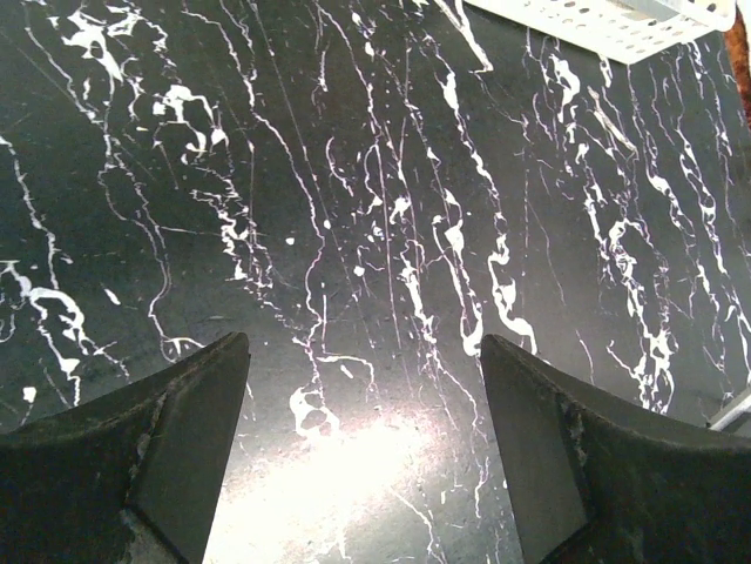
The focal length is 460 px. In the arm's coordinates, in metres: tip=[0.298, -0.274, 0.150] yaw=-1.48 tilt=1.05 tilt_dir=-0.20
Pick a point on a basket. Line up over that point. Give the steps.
Basket: pixel (627, 29)
Where the gripper would land: (263, 340)
Error right in the picture: about 0.276 m
Error up in the picture: about 0.249 m
Picture right, in the arm's axes = (cos(yaw), sin(yaw)) = (cos(-1.48), sin(-1.48)) = (0.091, -0.996)
Picture up, in the arm's axes = (-sin(yaw), cos(yaw)) = (0.996, 0.091)
Move = error right * picture right + error up * picture up = 0.276 * (0.091, -0.996) + 0.249 * (0.996, 0.091) = (0.273, -0.252) m
Goal = tip + move = (0.298, -0.274) + (0.273, -0.252) = (0.571, -0.526) m
Length of the move = sqrt(0.273^2 + (-0.252)^2) = 0.372 m
Lined up before moving (within 0.02 m)? 0.372 >= 0.02, so no
